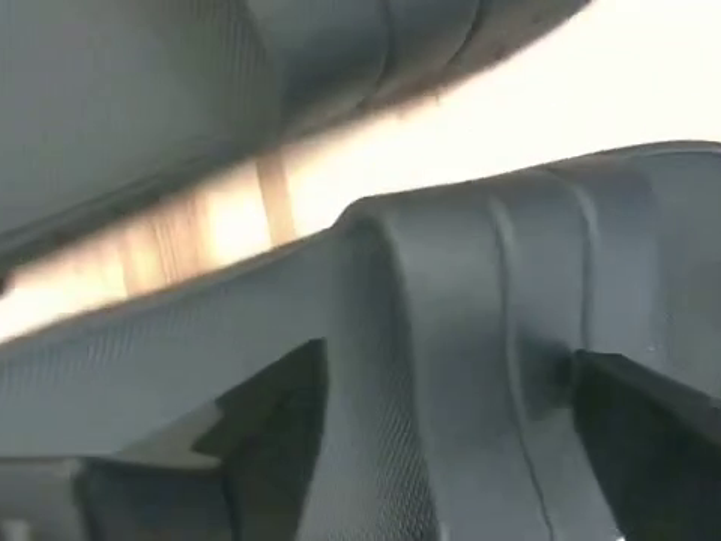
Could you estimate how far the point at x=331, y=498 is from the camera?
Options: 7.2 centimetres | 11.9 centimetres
11.9 centimetres
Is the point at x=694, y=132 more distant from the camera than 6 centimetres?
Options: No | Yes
Yes
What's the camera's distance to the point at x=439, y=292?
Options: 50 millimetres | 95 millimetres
95 millimetres
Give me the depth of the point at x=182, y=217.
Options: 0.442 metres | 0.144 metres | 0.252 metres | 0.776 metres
0.144 metres
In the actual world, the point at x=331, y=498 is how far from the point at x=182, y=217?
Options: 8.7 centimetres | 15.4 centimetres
8.7 centimetres
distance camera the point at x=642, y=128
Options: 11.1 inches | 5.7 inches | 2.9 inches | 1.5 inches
5.7 inches
